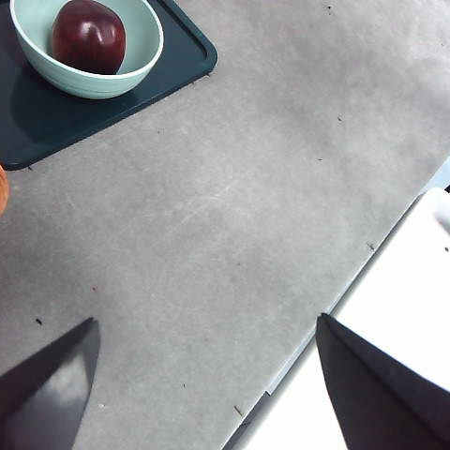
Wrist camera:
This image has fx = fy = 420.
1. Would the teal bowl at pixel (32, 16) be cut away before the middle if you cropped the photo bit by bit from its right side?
no
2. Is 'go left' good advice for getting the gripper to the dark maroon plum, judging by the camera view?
yes
